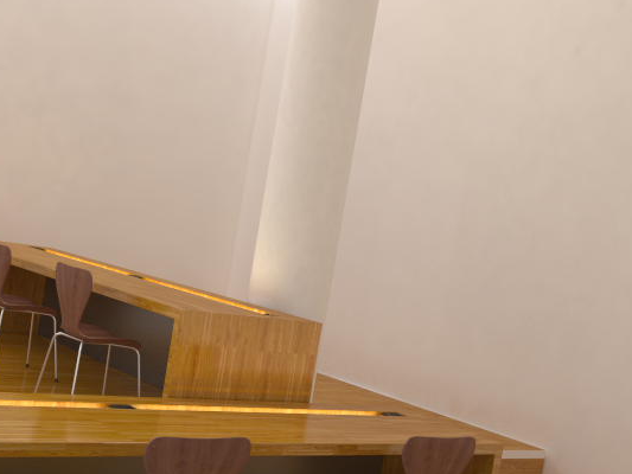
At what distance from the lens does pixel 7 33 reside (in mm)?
7660

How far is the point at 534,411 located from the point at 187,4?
435 cm

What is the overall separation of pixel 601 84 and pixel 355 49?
1.58 meters

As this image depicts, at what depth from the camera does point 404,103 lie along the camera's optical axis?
743cm

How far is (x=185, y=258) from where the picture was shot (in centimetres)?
868

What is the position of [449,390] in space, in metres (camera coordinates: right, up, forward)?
(0.86, -0.99, 6.70)

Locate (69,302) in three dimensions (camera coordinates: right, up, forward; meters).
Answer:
(-1.12, -0.30, 4.88)

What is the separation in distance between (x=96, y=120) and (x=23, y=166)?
67 cm

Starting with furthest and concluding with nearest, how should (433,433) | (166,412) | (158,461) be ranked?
(433,433) → (166,412) → (158,461)

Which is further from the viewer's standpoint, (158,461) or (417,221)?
(417,221)

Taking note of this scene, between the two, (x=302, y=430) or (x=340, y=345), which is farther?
(x=340, y=345)

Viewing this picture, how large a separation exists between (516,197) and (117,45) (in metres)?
3.42

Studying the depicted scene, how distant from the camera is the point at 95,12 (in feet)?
26.3

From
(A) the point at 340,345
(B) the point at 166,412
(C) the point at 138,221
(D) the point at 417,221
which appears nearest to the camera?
(B) the point at 166,412

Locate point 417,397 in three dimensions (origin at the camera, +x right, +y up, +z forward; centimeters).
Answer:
(68, -107, 692)

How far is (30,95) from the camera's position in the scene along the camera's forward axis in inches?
307

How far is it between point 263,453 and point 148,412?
518 mm

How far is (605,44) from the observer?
6073 millimetres

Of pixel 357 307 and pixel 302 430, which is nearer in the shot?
pixel 302 430

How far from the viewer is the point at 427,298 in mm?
6980

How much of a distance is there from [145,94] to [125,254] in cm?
125

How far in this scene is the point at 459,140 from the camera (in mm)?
6938

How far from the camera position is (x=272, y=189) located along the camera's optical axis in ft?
18.0
